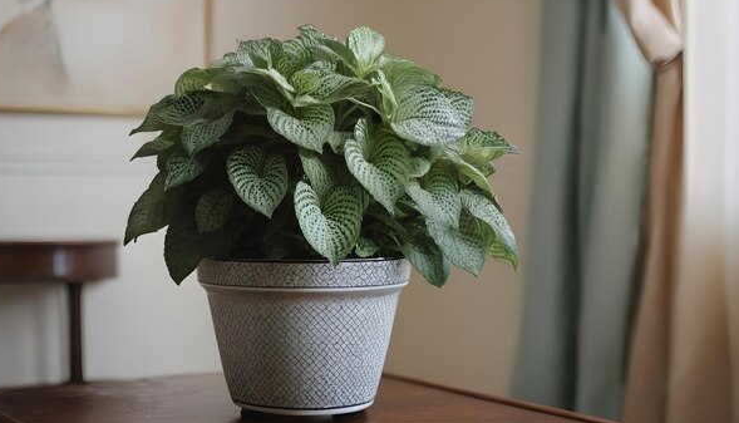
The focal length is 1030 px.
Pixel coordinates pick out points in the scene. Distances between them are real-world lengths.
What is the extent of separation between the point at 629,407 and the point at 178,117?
1.24 metres

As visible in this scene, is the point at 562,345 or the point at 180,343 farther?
the point at 180,343

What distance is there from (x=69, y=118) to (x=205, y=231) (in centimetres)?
162

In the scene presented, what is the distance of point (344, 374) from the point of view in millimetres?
1170

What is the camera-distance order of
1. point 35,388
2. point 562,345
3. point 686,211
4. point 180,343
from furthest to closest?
point 180,343 > point 562,345 > point 686,211 > point 35,388

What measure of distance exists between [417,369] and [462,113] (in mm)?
1787

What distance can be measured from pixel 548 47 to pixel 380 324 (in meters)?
1.38

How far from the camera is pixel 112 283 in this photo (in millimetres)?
2731

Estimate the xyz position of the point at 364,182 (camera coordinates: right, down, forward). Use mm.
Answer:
(-5, -30, 1074)

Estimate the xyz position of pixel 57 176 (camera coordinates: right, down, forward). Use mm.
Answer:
(-797, -90, 2635)

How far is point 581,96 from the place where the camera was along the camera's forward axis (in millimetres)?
2303

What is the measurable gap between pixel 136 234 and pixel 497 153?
1.45ft

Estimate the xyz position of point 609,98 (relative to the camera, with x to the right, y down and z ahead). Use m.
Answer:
(0.50, -0.24, 2.17)

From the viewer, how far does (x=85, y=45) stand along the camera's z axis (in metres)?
2.65

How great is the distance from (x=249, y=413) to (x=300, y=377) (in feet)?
0.39

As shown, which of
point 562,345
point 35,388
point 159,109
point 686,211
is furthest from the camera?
point 562,345

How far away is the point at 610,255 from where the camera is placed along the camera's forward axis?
6.97ft

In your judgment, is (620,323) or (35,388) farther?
(620,323)

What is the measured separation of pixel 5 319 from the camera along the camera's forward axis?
261cm

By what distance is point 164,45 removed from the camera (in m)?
2.74

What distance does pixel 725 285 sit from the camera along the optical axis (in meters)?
1.84

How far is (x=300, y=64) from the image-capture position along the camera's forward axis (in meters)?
1.19

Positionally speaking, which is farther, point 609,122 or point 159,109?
point 609,122
